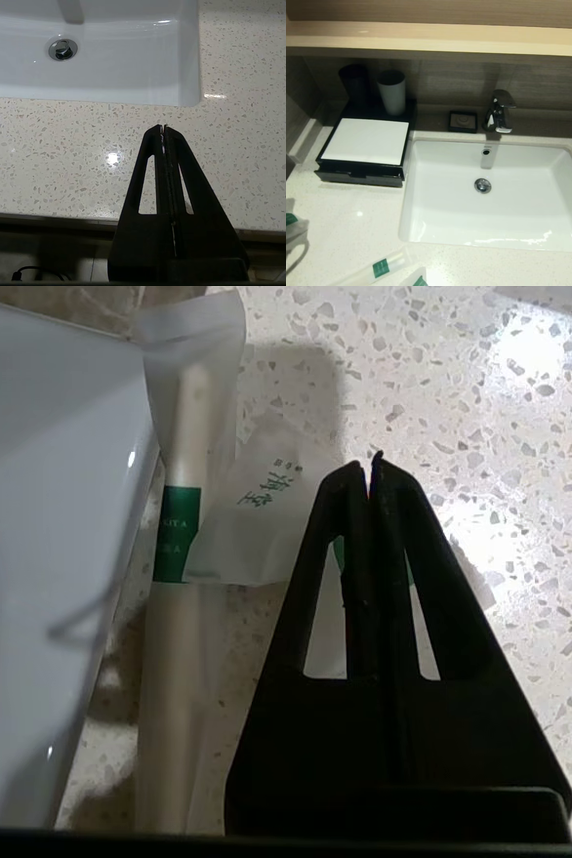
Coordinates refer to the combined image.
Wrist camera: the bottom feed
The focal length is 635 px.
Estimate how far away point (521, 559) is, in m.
0.203
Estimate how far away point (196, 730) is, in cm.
20.0
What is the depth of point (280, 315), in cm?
20.8
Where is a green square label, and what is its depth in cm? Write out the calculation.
Position in the image: (182, 526)
Edge pixels: (172, 583), (182, 487)
Size in the image = sqrt((182 - 172)^2 + (583 - 487)^2) = 97 px
Actual size: about 2.8 cm
Distance from the camera = focal length * actual size / size in the image = 635 * 2.8 / 97 = 18.3 cm
